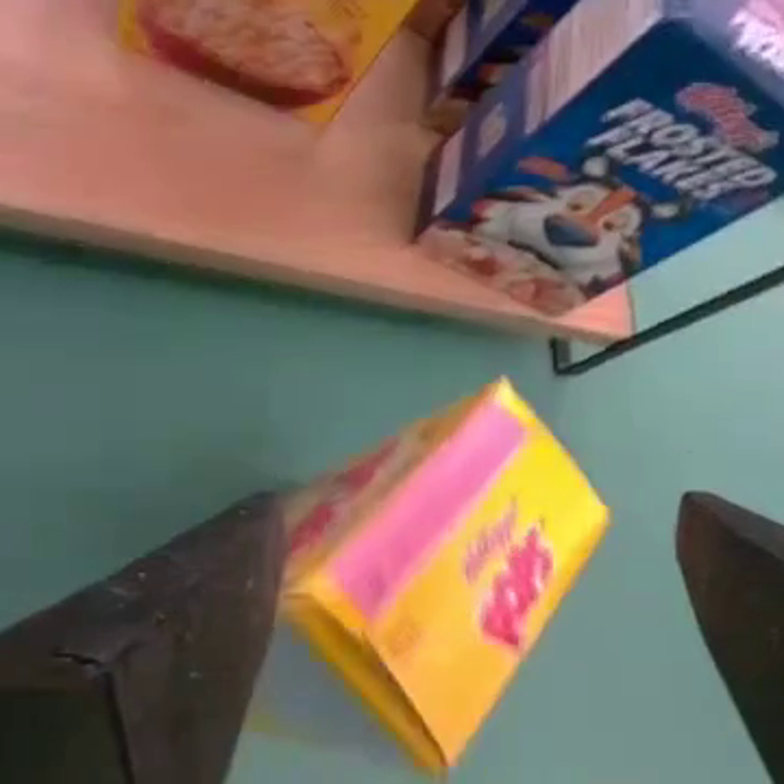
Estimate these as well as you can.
Input: Please say distance from gripper finger tip until the yellow cereal box located at (290, 51). Report lengths in cm. A rough figure will do.
Output: Approx. 18 centimeters.
